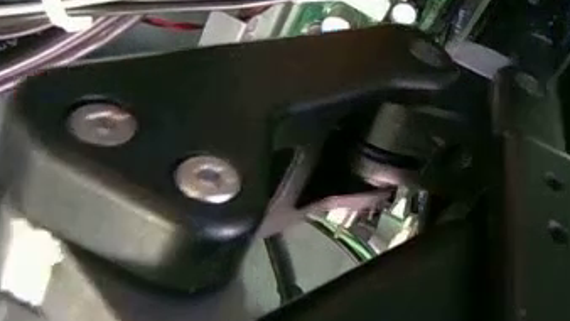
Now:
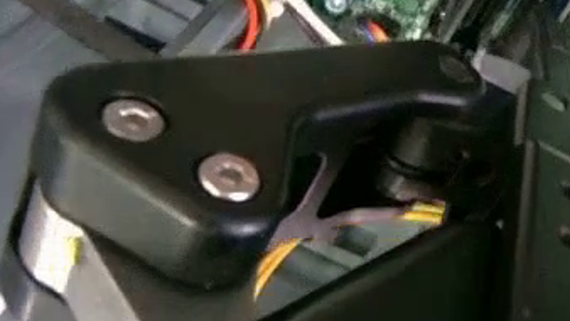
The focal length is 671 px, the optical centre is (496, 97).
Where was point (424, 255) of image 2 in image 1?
on the gripper
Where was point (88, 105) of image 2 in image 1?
on the gripper
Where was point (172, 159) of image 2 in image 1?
on the gripper
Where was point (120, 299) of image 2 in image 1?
on the gripper
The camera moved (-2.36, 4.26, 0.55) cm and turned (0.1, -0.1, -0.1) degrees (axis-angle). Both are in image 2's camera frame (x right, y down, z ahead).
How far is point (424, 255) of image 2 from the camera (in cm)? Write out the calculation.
Match in image 1: it moves with the camera, so can't triangulate
Estimated depth ≈ 8.2 cm
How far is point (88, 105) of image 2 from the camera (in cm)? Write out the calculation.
Match in image 1: it moves with the camera, so can't triangulate
Estimated depth ≈ 7.3 cm
